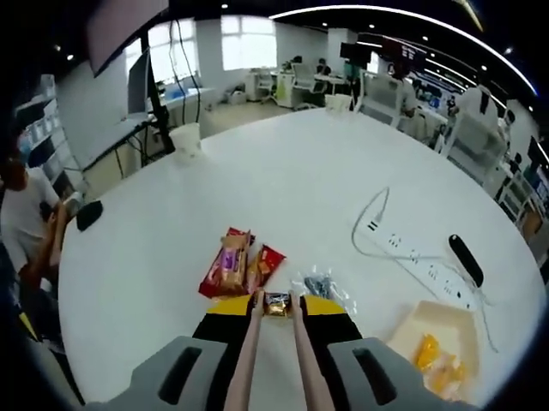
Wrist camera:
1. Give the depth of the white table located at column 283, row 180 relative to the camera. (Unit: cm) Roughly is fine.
33cm
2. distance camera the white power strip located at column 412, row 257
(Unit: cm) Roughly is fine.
21cm
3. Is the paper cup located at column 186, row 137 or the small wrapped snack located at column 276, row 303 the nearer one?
The small wrapped snack
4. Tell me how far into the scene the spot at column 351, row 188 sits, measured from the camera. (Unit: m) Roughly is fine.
0.31m
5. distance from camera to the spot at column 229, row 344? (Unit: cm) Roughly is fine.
5cm
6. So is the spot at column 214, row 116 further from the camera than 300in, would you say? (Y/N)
N
